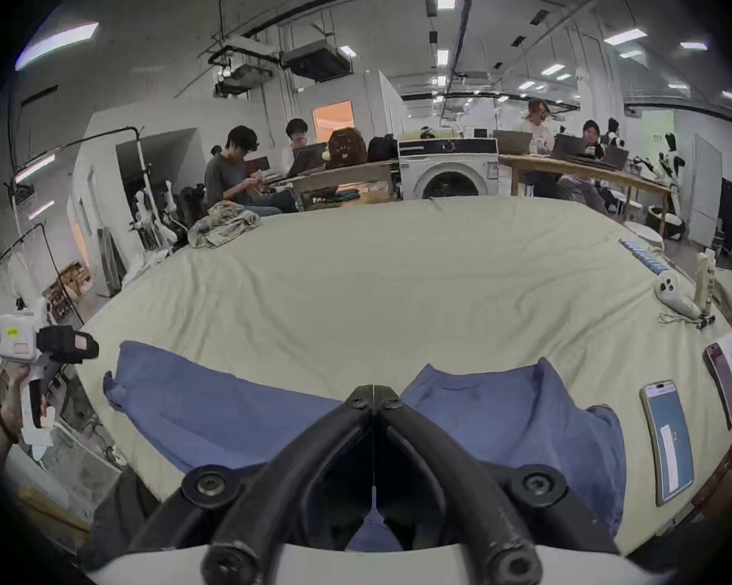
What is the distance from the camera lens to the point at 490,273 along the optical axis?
14.74 inches

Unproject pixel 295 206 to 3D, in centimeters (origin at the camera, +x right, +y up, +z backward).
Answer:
(-58.2, 70.2, -180.4)

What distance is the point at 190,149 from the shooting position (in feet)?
11.15

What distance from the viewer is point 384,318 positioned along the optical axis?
1.077ft

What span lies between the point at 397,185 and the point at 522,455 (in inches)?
61.69

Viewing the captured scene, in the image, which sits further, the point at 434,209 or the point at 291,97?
the point at 291,97

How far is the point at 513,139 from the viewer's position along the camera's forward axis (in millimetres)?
1199

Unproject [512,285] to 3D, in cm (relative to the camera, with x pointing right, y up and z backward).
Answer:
(23.8, 1.1, -33.6)

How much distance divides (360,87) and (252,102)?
275.4 centimetres

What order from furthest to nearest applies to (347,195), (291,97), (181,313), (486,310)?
1. (291,97)
2. (347,195)
3. (181,313)
4. (486,310)

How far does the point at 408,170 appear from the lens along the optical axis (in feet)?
4.06

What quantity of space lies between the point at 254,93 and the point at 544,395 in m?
7.06

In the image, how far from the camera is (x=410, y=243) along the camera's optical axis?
0.54 meters

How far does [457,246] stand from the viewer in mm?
488

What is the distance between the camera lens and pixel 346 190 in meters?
2.04

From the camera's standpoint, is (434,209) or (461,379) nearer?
(461,379)

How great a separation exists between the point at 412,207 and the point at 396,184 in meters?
0.73

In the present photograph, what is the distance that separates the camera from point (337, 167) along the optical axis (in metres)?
1.35

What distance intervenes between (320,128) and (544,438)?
21.678 feet

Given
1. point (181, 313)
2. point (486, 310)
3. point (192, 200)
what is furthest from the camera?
point (192, 200)

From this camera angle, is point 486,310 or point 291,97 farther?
point 291,97

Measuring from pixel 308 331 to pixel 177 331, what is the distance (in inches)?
11.46

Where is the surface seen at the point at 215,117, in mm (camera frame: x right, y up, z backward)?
(-3277, 3728, -3468)
